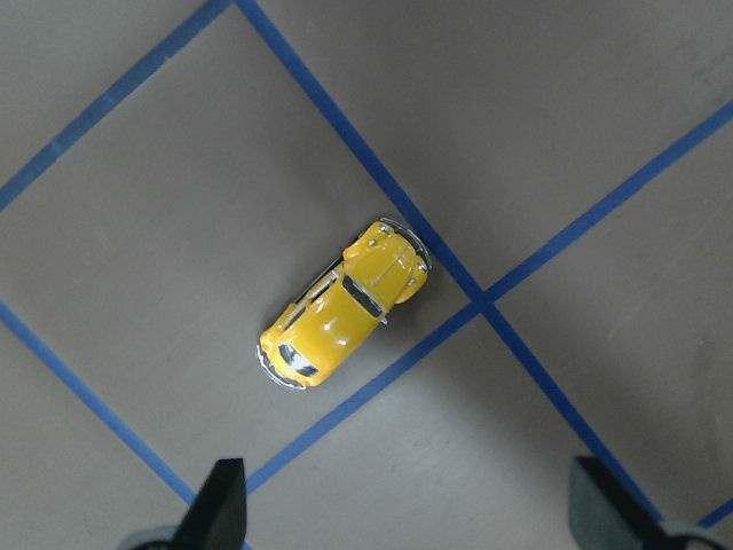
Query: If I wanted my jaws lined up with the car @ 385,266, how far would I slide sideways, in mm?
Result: Estimate: 3 mm to the left.
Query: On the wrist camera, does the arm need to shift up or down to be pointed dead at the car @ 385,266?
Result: The answer is up.
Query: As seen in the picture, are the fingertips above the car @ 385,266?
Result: Nope.
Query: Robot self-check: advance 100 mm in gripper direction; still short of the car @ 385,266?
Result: Yep
